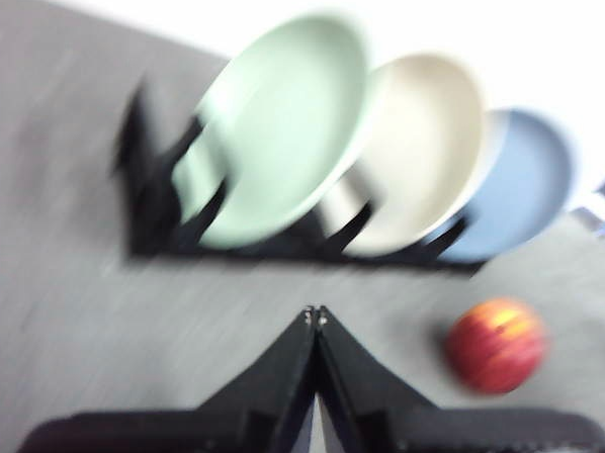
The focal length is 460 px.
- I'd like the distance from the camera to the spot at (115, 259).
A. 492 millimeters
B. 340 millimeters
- B. 340 millimeters
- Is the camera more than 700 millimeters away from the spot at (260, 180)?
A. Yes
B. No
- B. No
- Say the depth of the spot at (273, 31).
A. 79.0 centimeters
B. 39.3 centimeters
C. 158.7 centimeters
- B. 39.3 centimeters
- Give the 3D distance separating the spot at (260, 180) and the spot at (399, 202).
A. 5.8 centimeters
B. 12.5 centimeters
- B. 12.5 centimeters
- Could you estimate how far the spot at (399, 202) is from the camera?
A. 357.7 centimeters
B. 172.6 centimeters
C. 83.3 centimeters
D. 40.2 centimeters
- D. 40.2 centimeters
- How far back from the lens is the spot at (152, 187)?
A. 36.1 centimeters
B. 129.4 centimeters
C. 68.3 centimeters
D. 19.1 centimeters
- A. 36.1 centimeters
